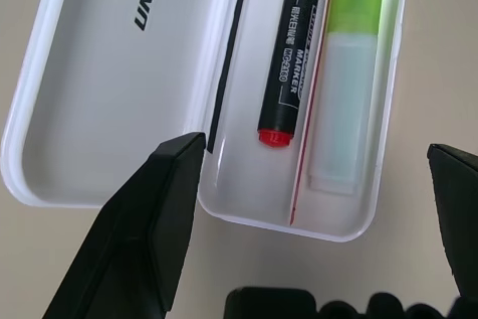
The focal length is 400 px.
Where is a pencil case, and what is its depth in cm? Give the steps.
Location: (121, 96)
Edges: (33, 27), (394, 70)
Size in pixels = √((394 - 33)² + (70 - 27)²) = 364 px
True size ≈ 15.5 cm
Distance from the camera = focal length × true size / size in pixels = 400 × 15.5 / 364 = 17.0 cm
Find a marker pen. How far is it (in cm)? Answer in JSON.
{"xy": [292, 45], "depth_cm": 19.8}
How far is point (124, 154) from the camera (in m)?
0.16
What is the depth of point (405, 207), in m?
0.19
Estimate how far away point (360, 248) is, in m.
0.19
